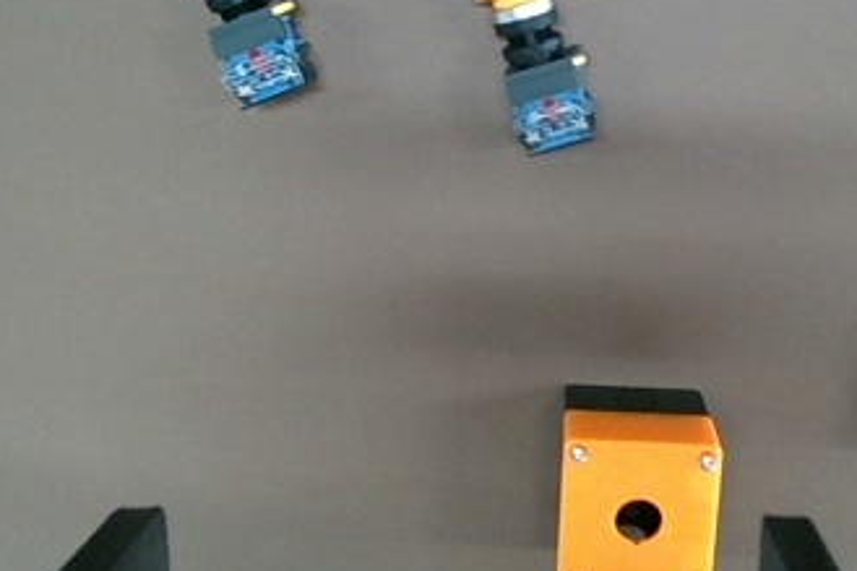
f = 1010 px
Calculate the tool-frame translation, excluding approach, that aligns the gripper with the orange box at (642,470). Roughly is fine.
0.06 metres to the right, then 0.11 metres down
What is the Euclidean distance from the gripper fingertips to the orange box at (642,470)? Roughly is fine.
roughly 0.31 metres
